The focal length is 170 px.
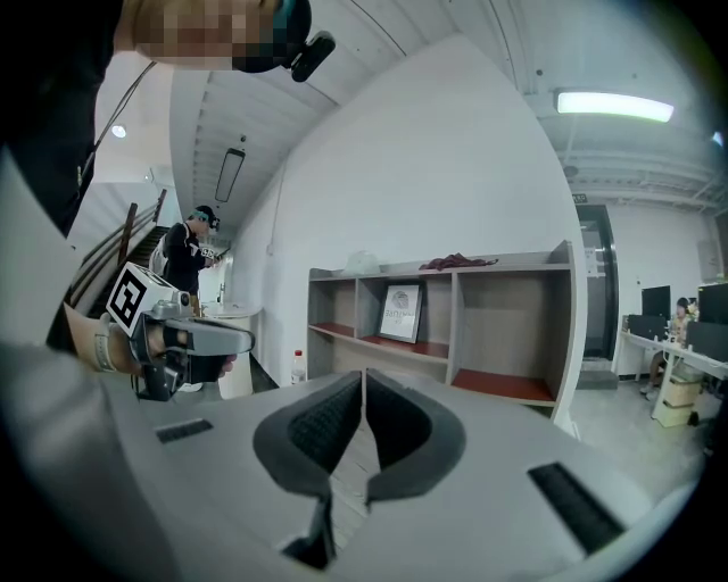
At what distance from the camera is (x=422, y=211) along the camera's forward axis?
21.78 inches

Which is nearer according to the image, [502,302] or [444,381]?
[502,302]

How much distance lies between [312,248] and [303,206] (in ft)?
1.324

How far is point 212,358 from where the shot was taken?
14.6cm

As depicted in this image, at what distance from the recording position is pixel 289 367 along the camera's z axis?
1.134 m

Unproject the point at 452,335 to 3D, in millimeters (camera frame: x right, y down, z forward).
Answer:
(193, 106, 355)

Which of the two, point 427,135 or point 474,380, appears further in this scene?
point 427,135

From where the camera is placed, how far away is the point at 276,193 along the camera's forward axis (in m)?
1.601

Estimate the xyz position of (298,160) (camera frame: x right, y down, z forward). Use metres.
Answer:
(-0.631, -1.197, 1.329)

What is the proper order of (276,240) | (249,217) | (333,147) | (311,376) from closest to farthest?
(311,376) → (333,147) → (276,240) → (249,217)

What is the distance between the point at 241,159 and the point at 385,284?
6.063ft

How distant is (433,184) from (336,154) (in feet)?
2.549

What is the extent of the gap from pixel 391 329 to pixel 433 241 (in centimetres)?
31.8

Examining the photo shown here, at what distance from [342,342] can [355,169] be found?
0.877 m

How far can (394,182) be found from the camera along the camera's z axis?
0.636 m

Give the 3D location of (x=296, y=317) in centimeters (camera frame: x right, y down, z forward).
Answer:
(-46.0, 19.2, 107.9)

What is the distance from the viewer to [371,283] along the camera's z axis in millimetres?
602

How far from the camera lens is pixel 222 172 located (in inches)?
50.16

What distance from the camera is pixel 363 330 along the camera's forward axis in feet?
1.880

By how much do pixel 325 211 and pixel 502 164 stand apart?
2.823 feet

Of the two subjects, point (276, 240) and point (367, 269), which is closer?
point (367, 269)

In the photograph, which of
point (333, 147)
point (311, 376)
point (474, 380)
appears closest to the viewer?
point (474, 380)

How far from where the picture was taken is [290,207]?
128.9 centimetres
